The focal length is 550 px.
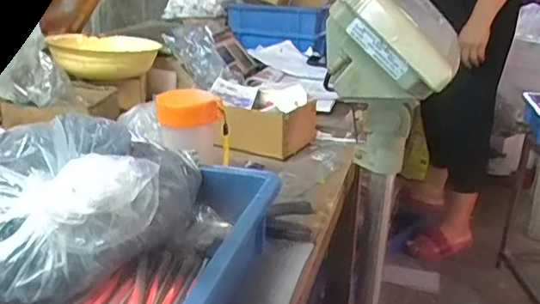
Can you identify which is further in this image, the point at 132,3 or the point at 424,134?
the point at 424,134

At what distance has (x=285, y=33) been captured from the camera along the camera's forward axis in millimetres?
1507

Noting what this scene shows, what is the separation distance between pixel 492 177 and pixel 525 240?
0.541 m

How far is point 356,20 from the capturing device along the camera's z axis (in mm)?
579

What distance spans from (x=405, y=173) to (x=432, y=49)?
71.59 inches

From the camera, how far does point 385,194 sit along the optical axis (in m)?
0.773

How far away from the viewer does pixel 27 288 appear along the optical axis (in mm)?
380

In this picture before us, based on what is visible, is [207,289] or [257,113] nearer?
[207,289]

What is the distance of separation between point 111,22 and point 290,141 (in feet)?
3.051

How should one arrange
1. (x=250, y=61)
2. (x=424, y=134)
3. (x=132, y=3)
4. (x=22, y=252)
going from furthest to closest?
(x=424, y=134) > (x=132, y=3) > (x=250, y=61) > (x=22, y=252)

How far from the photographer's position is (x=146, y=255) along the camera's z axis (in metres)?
0.417

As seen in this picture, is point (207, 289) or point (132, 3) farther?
point (132, 3)

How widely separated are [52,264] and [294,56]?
1.130 m

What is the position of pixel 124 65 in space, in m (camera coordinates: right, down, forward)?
(-0.256, -0.152, 0.957)

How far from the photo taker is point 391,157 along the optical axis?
73.2cm

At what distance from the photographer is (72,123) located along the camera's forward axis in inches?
19.38

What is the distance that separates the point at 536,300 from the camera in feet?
5.334

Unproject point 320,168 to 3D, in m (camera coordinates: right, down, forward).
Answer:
(0.071, 0.024, 0.765)

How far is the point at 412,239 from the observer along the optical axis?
71.02 inches

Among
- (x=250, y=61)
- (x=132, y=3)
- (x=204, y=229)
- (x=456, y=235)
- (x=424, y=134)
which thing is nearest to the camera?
(x=204, y=229)

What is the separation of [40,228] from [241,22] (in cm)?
129.2

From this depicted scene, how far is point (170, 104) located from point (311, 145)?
30.5 cm

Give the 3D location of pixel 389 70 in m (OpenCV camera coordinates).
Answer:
(0.131, -0.088, 0.594)
